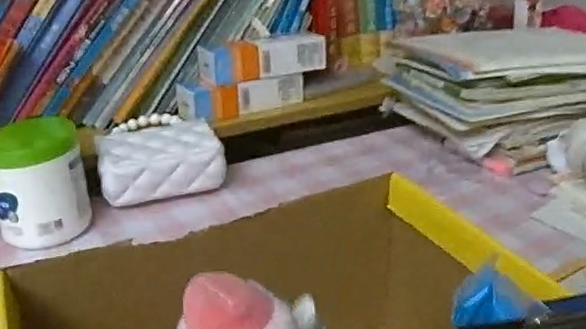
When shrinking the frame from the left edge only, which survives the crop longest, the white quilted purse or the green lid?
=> The white quilted purse.
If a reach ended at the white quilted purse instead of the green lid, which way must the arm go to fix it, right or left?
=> Left.
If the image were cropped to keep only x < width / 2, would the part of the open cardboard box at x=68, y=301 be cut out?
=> No.
